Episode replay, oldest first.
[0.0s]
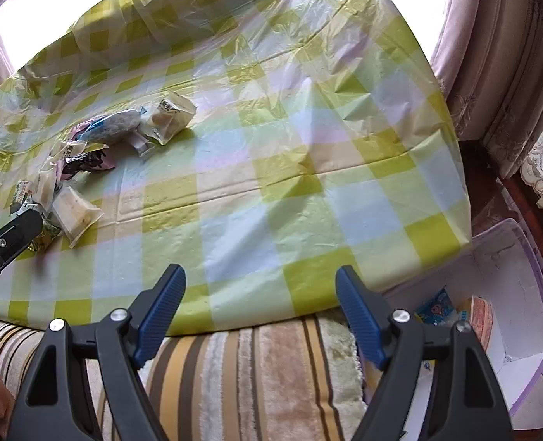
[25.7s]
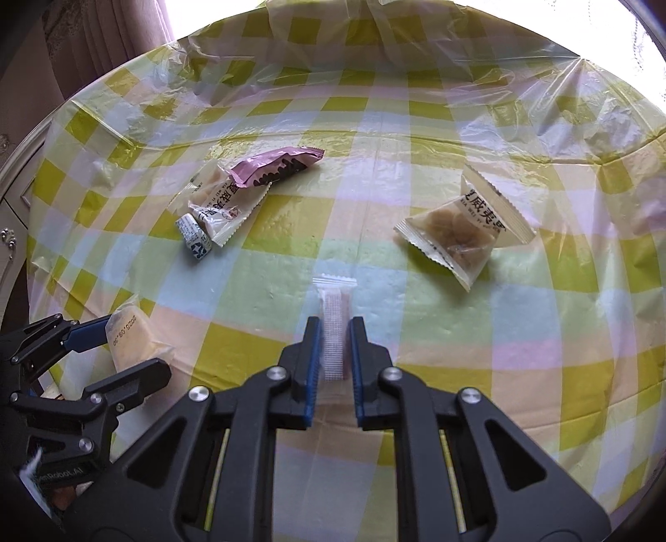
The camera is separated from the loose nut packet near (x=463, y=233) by 5.4 inches.
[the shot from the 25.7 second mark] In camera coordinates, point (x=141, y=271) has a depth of 6.7 inches.
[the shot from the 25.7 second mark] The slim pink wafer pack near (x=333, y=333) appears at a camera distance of 4.6 inches.
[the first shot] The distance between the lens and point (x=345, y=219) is 7.6 inches.
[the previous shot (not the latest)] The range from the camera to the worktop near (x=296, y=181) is 8.3 inches.
